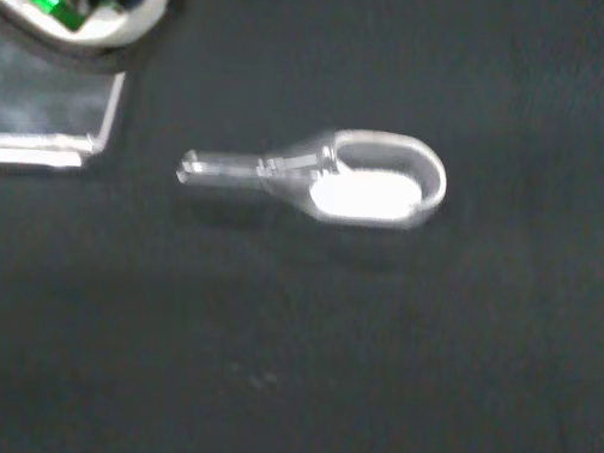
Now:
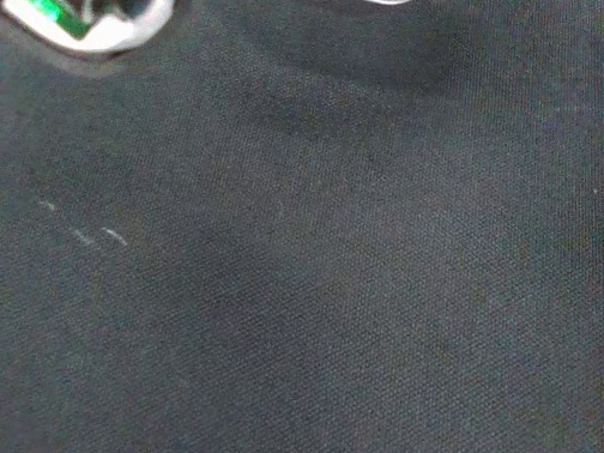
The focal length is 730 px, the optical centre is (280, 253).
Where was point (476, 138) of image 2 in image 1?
[468, 296]
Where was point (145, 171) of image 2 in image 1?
[283, 339]
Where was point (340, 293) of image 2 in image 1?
[403, 396]
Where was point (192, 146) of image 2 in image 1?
[306, 321]
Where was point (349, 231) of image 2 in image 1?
[402, 360]
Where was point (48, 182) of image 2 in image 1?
[231, 352]
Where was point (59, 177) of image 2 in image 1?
[237, 349]
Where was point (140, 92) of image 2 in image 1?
[272, 294]
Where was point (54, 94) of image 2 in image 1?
[225, 301]
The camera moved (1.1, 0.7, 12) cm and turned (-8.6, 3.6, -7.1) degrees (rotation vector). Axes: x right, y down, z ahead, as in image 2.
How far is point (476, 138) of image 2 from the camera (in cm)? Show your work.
Match in image 1: (468, 296)
Lens distortion: small
With the camera's turn undone = (468, 296) rotated by (8.6, -3.6, 7.1) degrees = (420, 206)
Disparity in y = 206 - 138 = 68 px
Pixels from centre = 206 - 253 = -47 px
Depth = (focal length * move down - pixels from centre * move ahead) / disparity = (730 * 0.7 - (-47) * 12) / 68 = (511 - (-564)) / 68 = 1075 / 68 = 15.8 cm
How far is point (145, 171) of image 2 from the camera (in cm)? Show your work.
Match in image 1: (283, 339)
Lens distortion: small
With the camera's turn undone = (283, 339) rotated by (8.6, -3.6, 7.1) degrees = (233, 226)
Disparity in x = 233 - 145 = 88 px
Pixels from centre = 233 - 280 = -47 px
Depth = (focal length * move right - pixels from centre * move ahead) / disparity = (730 * 1.1 - (-47) * 12) / 88 = (803 - (-564)) / 88 = 1367 / 88 = 15.5 cm
